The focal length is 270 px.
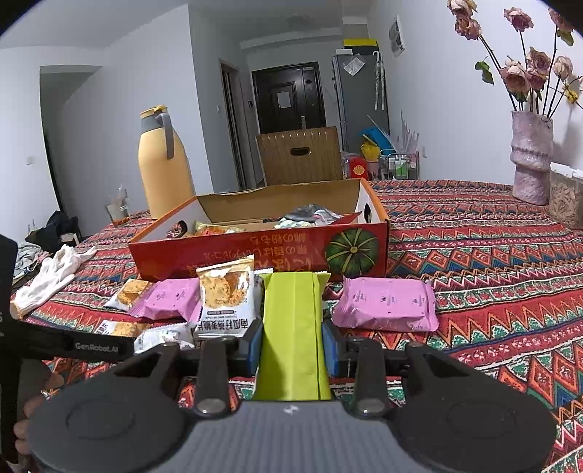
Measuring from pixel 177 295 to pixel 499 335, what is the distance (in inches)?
12.98

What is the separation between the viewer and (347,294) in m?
0.249

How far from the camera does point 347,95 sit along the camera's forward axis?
2.582m

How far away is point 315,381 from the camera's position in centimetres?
10.7

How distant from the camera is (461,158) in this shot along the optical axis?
1.122m

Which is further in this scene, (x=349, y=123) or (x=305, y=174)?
(x=349, y=123)

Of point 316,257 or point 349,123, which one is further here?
point 349,123

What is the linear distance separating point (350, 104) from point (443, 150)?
1718 millimetres

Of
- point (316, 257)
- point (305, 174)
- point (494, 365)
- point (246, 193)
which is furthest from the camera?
point (305, 174)

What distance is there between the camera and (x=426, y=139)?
1593 millimetres

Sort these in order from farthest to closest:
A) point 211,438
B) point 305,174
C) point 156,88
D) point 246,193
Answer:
point 156,88 > point 305,174 > point 246,193 > point 211,438

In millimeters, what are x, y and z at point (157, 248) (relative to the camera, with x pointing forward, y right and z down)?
(310, -169, -18)

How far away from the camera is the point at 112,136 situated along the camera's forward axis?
257.9 centimetres

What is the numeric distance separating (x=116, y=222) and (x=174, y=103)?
8.015ft

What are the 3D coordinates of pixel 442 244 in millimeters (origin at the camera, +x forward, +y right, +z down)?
(352, 218, -27)

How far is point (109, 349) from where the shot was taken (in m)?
0.155

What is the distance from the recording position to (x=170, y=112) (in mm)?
2437

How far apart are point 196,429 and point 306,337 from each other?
0.087 meters

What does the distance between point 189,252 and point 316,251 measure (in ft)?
0.487

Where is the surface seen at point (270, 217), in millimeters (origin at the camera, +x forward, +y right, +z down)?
(515, -42, -87)

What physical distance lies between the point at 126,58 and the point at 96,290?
3.461 metres

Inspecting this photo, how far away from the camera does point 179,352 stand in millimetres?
86
